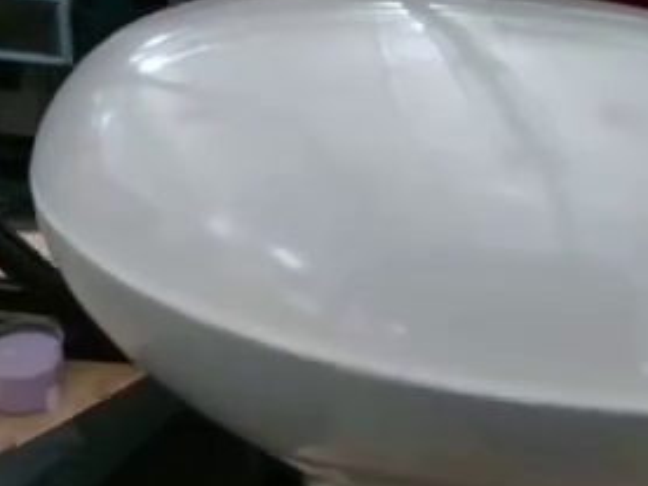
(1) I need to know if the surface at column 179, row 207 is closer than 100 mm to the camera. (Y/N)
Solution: Y
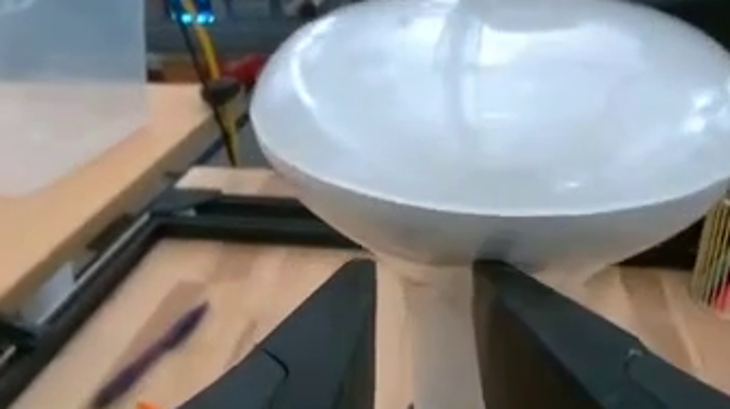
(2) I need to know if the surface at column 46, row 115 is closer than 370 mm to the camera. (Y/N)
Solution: N
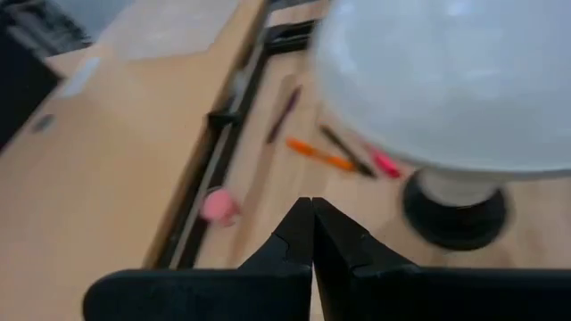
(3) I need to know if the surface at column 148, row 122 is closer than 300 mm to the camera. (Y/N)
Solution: N
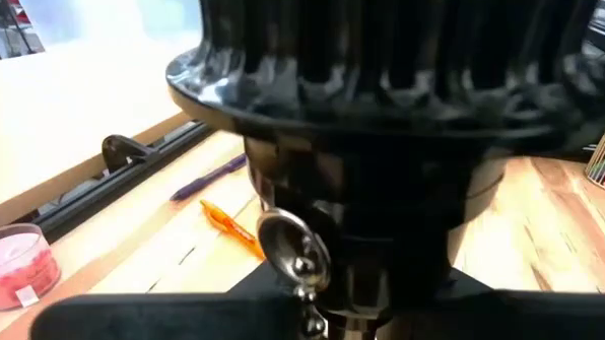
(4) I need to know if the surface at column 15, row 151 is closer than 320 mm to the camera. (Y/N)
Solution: N
